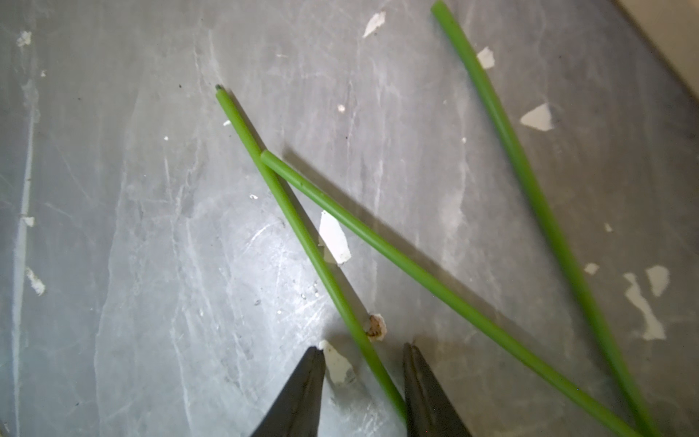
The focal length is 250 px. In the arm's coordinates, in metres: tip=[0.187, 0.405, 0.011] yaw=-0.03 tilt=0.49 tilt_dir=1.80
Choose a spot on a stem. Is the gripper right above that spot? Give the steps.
Stem: pixel (319, 260)
Spot straight below the gripper: (359, 358)
Offset right in the picture ≈ -0.017 m
Offset up in the picture ≈ 0.035 m
Picture right, in the arm's axes = (cos(yaw), sin(yaw)) = (cos(-0.03), sin(-0.03)) = (1.000, -0.030)
Picture up, in the arm's axes = (-sin(yaw), cos(yaw)) = (0.030, 1.000)
Move = offset right × picture right + offset up × picture up = -0.017 × (1.000, -0.030) + 0.035 × (0.030, 1.000) = (-0.016, 0.036) m
Target = tip + move = (0.187, 0.405) + (-0.016, 0.036) = (0.171, 0.441) m
Length of the move = √((-0.016)² + 0.036²) = 0.039 m
Lined up (within 0.02 m)? 0.039 ≥ 0.02, so no
